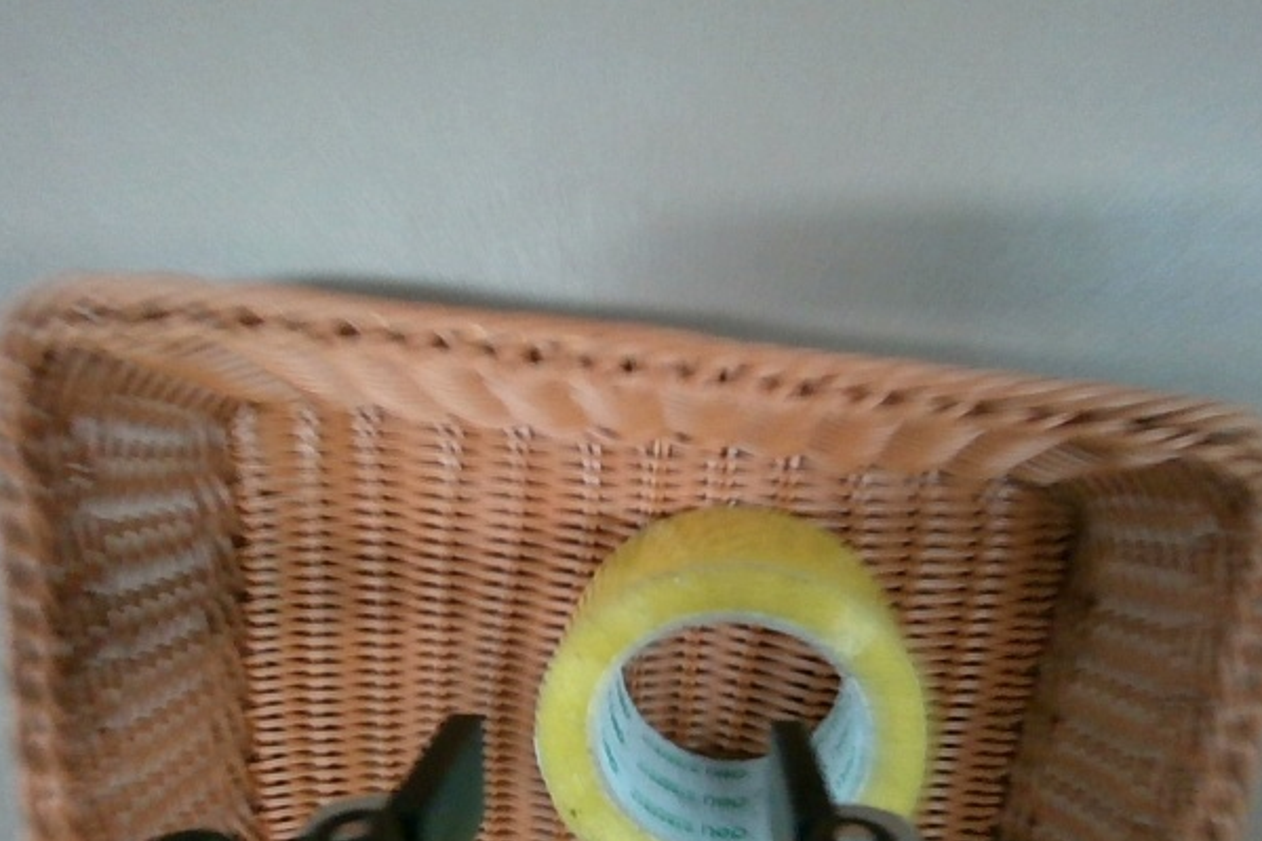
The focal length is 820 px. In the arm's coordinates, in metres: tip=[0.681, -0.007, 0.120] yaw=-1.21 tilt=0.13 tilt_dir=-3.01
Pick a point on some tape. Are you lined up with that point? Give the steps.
Tape: pixel (673, 816)
Spot straight below the gripper: (644, 662)
Offset right in the image ≈ 0.006 m
Offset up in the image ≈ -0.057 m
Image right, in the arm's axes = (cos(yaw), sin(yaw)) = (cos(-1.21), sin(-1.21)) = (0.353, -0.936)
Image up, in the arm's axes = (-sin(yaw), cos(yaw)) = (0.936, 0.353)
Move = offset right * image right + offset up * image up = 0.006 * (0.353, -0.936) + (-0.057) * (0.936, 0.353) = (-0.051, -0.026) m
Target = tip + move = (0.681, -0.007) + (-0.051, -0.026) = (0.630, -0.033) m
Length of the move = sqrt((-0.051)^2 + (-0.026)^2) = 0.057 m
Lined up (within 0.02 m)? 0.057 >= 0.02, so no
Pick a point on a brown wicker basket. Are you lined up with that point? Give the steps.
Brown wicker basket: pixel (312, 521)
Spot straight below the gripper: (644, 662)
Offset right in the image ≈ -0.113 m
Offset up in the image ≈ 0.027 m
Image right, in the arm's axes = (cos(yaw), sin(yaw)) = (cos(-1.21), sin(-1.21)) = (0.353, -0.936)
Image up, in the arm's axes = (-sin(yaw), cos(yaw)) = (0.936, 0.353)
Move = offset right * image right + offset up * image up = -0.113 * (0.353, -0.936) + 0.027 * (0.936, 0.353) = (-0.015, 0.115) m
Target = tip + move = (0.681, -0.007) + (-0.015, 0.115) = (0.666, 0.108) m
Length of the move = sqrt((-0.015)^2 + 0.115^2) = 0.116 m
Lined up (within 0.02 m)? 0.116 >= 0.02, so no
